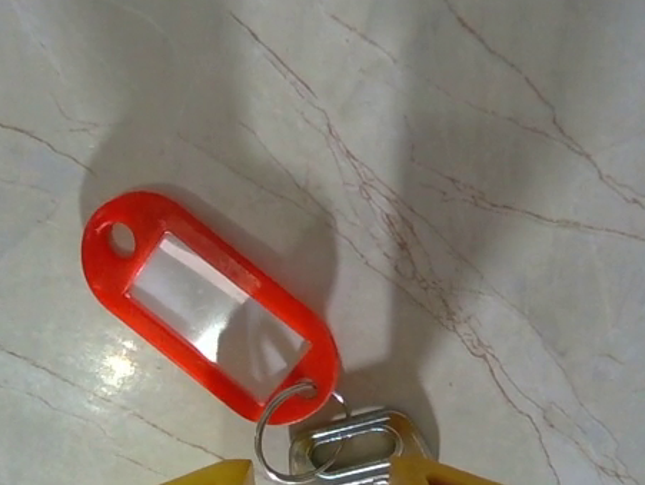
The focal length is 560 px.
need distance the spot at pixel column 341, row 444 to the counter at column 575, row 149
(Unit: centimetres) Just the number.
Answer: 6.2
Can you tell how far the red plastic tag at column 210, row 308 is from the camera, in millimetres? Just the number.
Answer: 95
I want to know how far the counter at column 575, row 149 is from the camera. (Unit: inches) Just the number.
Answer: 3.5
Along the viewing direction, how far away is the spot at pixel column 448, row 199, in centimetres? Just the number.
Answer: 9.0
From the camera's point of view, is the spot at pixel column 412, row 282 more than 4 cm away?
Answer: Yes.
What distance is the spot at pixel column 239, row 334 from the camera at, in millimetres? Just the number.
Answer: 96
